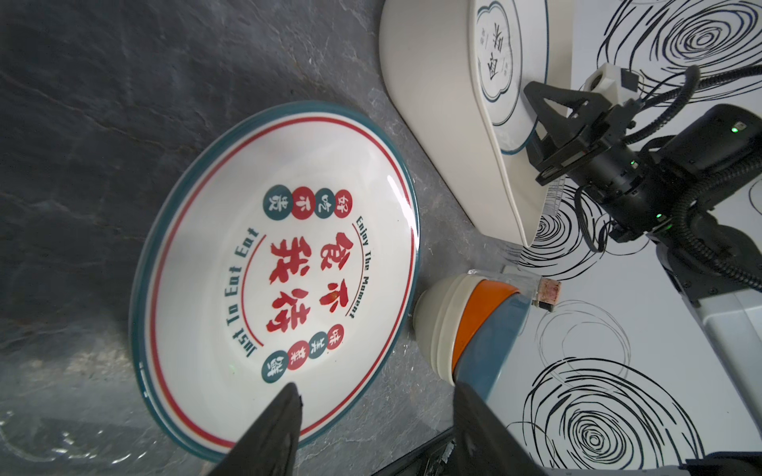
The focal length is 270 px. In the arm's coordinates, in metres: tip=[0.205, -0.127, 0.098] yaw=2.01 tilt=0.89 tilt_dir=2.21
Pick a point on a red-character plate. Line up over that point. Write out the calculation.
Red-character plate: pixel (279, 265)
Spot straight below the gripper: (251, 308)
Error right in the picture ≈ 0.019 m
Error up in the picture ≈ 0.017 m
Picture right, in the arm's axes = (cos(yaw), sin(yaw)) = (cos(2.01), sin(2.01)) = (-0.425, 0.905)
Picture up, in the arm's axes = (-sin(yaw), cos(yaw)) = (-0.905, -0.425)
Move = error right · picture right + error up · picture up = 0.019 · (-0.425, 0.905) + 0.017 · (-0.905, -0.425) = (-0.023, 0.010) m
Goal = tip + move = (0.205, -0.127) + (-0.023, 0.010) = (0.182, -0.117) m
Length of the move = √((-0.023)² + 0.010²) = 0.025 m
Lined up already (within 0.02 m)? 0.025 ≥ 0.02, so no
